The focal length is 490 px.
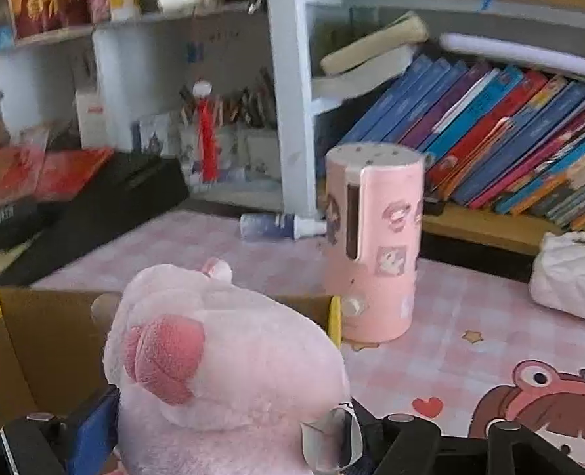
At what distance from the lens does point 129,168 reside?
73.2 cm

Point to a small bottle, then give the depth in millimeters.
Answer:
[279, 227], 607 millimeters

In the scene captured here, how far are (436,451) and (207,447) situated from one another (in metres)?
0.049

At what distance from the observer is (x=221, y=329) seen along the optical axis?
0.332ft

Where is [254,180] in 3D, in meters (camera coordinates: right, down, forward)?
(-0.061, -0.093, 0.801)

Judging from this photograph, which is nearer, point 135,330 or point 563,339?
point 135,330

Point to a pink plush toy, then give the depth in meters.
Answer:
[230, 388], 0.098 meters

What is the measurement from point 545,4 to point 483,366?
396 mm

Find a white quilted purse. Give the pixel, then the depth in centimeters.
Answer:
(584,279), 42.0 centimeters

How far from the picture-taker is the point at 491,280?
520 millimetres

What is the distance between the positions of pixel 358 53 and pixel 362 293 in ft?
1.055

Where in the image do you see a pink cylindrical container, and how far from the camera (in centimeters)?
(374,243), 38.2 centimeters

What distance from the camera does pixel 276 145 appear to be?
79.8 centimetres

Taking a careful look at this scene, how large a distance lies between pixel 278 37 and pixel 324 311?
1.303 ft

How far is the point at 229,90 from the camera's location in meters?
0.946

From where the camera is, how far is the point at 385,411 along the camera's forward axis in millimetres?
348

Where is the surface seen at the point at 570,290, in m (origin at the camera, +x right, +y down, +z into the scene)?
(0.278, 0.045, 0.428)

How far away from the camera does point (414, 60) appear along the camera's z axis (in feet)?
1.906

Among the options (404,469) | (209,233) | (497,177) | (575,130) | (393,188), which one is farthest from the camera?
(209,233)

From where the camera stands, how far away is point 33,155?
81.2 centimetres
